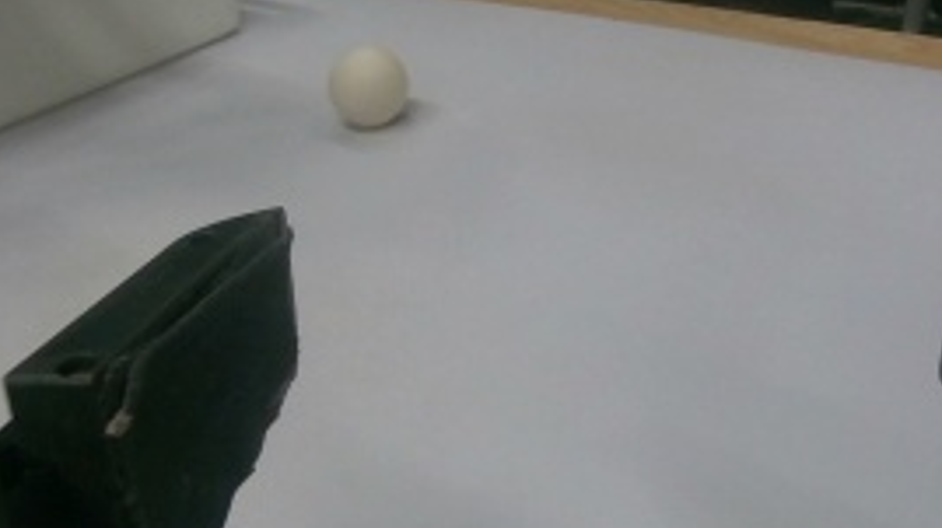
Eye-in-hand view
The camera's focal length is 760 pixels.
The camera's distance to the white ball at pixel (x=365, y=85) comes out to 15 in.
